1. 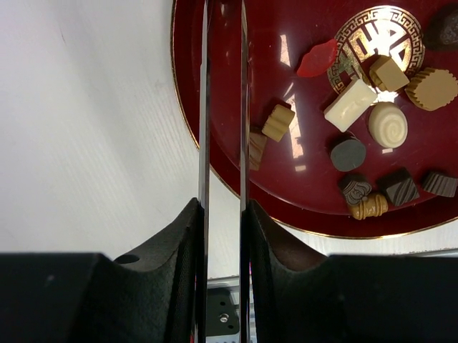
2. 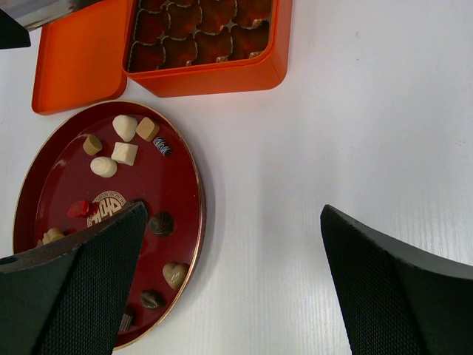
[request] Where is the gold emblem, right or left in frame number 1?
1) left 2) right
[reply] 2) right
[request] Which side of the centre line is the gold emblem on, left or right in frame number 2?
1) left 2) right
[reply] 1) left
